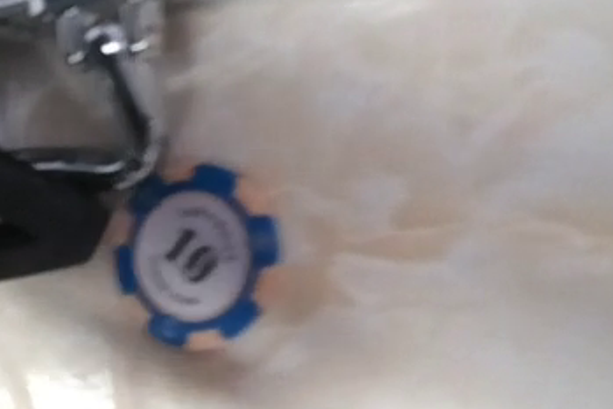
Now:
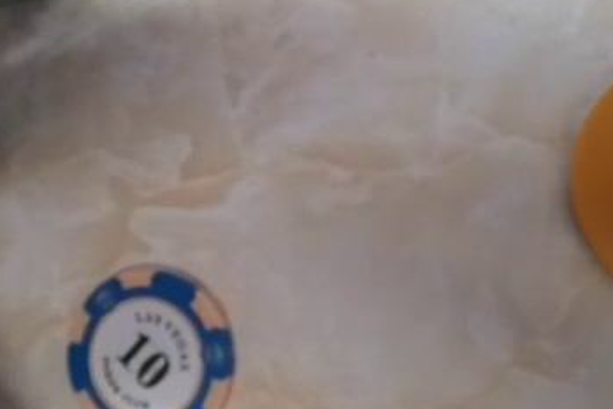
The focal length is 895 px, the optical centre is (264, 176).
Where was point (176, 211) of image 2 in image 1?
[387, 262]
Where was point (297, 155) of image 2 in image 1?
[533, 214]
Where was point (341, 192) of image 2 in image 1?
[581, 260]
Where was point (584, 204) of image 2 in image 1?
out of view
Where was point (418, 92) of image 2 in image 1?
out of view
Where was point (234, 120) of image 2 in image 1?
[461, 166]
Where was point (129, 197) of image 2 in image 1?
[332, 240]
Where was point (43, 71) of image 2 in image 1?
[234, 86]
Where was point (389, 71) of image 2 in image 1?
out of view
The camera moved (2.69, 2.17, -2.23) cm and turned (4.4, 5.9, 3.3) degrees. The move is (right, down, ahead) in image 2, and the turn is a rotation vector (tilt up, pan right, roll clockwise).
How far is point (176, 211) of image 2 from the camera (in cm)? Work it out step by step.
In image 1: (387, 262)
Lens distortion: small
With the camera's turn undone = (387, 262) rotated by (-4.4, -5.9, -3.3) degrees = (302, 326)
Parallax in x = 302 - 176 = 126 px
Pixels from centre = 302 - 264 = 38 px
Depth = (focal length · move right - pixels from centre · move ahead) / parallax = (895 · 2.69 - 38 · (-2.23)) / 126 = (2407.55 - (-84.74)) / 126 = 2492.29 / 126 = 19.8 cm
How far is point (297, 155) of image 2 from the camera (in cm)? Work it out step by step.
In image 1: (533, 214)
Lens distortion: small
With the camera's turn undone = (533, 214) rotated by (-4.4, -5.9, -3.3) degrees = (440, 269)
Parallax in x = 440 - 297 = 143 px
Pixels from centre = 440 - 264 = 176 px
Depth = (focal length · move right - pixels from centre · move ahead) / parallax = (895 · 2.69 - 176 · (-2.23)) / 143 = (2407.55 - (-392.48)) / 143 = 2800.03 / 143 = 19.6 cm
